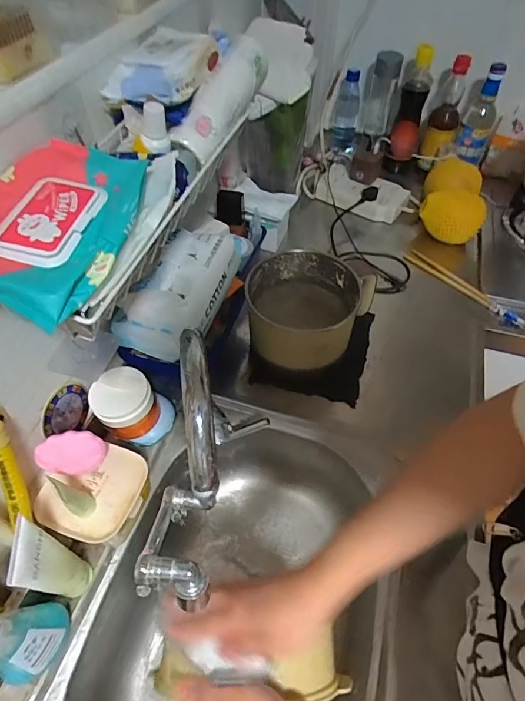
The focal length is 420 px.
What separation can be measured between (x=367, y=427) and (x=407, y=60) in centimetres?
86.0

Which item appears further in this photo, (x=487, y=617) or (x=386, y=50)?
(x=386, y=50)

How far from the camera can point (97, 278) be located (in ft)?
1.050

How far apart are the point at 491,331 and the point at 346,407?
329 mm

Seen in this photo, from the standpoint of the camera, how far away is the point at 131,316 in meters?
0.539

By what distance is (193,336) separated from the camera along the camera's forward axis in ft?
1.312

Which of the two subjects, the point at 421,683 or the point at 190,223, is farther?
the point at 190,223

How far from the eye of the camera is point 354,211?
3.136 feet

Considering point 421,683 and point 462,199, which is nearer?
point 421,683

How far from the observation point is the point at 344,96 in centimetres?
103.5

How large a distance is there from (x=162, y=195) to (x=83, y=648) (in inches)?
19.70

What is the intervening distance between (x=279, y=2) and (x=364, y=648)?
1.138 m

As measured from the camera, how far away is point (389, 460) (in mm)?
606

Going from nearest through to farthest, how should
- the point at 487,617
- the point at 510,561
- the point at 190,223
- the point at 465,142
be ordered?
1. the point at 510,561
2. the point at 487,617
3. the point at 190,223
4. the point at 465,142

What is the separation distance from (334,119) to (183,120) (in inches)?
30.20

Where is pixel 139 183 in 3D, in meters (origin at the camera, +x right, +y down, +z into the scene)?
(-0.106, -0.143, 0.360)

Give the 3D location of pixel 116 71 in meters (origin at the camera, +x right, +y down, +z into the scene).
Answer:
(-0.157, -0.300, 0.453)

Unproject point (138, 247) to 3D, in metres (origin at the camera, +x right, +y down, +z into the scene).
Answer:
(-0.110, -0.091, 0.371)

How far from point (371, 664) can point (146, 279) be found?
536 mm

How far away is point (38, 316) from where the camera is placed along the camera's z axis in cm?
29.4

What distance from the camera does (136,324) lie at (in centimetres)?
54.1

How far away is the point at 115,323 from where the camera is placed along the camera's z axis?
0.559 m

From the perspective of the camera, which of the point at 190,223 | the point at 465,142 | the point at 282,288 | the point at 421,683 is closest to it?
the point at 421,683
